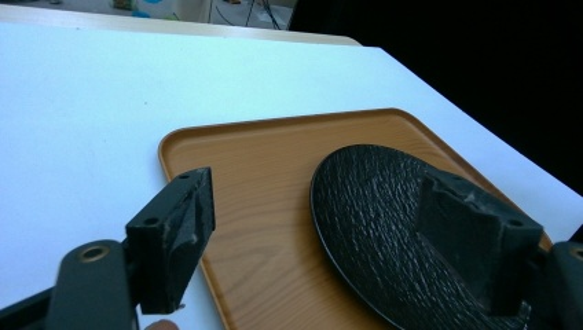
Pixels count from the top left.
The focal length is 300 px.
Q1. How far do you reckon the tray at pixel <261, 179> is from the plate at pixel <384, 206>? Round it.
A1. Around 5 inches, point to point.

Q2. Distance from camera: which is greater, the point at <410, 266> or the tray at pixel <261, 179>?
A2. the tray at pixel <261, 179>

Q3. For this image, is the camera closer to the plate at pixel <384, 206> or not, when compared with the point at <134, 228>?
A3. Nope.

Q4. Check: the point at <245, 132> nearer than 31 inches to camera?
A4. Yep.

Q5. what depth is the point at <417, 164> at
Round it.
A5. It's roughly 14 inches from the lens.

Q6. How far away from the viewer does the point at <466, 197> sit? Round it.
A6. I'd estimate 3 inches.

